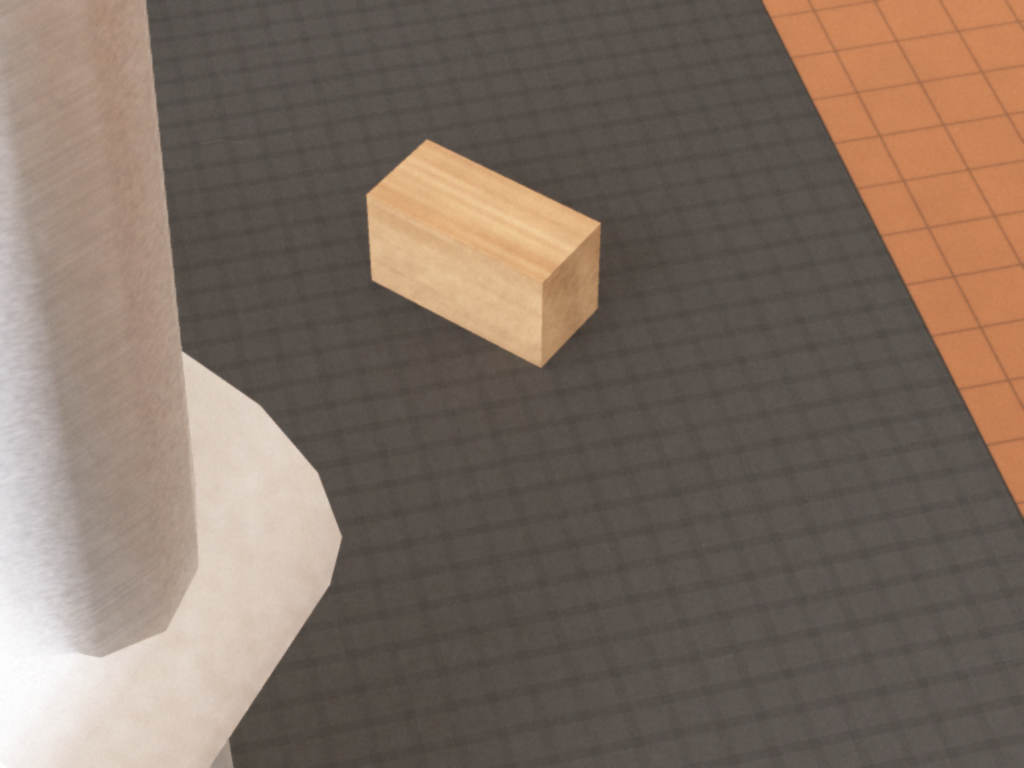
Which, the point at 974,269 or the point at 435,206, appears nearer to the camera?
the point at 435,206

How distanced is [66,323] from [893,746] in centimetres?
31.4

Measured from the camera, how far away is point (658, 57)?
743 millimetres

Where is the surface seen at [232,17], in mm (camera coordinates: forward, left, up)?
(756, 93, 122)

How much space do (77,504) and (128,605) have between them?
0.032 meters

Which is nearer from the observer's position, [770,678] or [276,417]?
[770,678]

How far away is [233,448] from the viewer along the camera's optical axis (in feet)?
1.290

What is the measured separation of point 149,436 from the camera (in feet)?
1.122

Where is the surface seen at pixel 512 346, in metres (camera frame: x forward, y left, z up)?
(0.653, 0.000, 0.011)

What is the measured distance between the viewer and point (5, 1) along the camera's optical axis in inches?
10.50

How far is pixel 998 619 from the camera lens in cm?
59.1

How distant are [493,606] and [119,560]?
24.9 centimetres

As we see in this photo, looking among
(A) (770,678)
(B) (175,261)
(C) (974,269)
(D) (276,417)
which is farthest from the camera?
(C) (974,269)

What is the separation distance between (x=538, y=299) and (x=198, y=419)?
248 mm

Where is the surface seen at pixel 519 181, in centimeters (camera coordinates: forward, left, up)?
(70.3, -0.2, 6.2)

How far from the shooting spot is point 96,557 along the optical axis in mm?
349

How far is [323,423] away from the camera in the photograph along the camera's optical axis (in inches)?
25.06

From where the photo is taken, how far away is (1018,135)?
6.396 feet

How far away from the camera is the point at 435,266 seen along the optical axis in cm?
65.1

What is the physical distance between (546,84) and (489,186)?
0.094 meters

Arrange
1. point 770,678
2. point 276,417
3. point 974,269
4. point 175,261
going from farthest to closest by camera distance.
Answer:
point 974,269
point 175,261
point 276,417
point 770,678

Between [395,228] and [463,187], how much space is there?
0.89 inches

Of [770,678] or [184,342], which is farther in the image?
[184,342]
